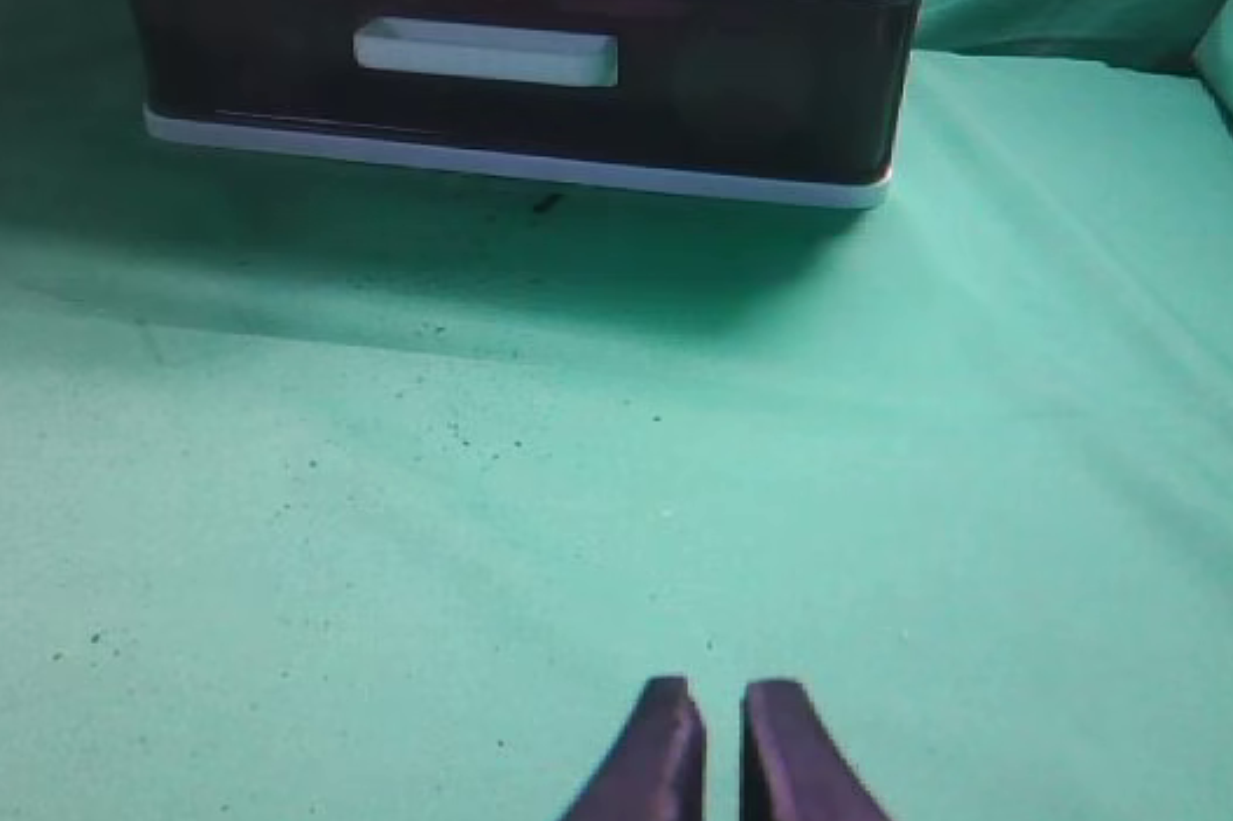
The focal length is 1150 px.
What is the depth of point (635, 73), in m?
0.473
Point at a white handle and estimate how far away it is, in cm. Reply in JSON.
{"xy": [389, 43], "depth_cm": 45.1}
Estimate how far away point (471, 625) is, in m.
0.307
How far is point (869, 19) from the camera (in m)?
0.453
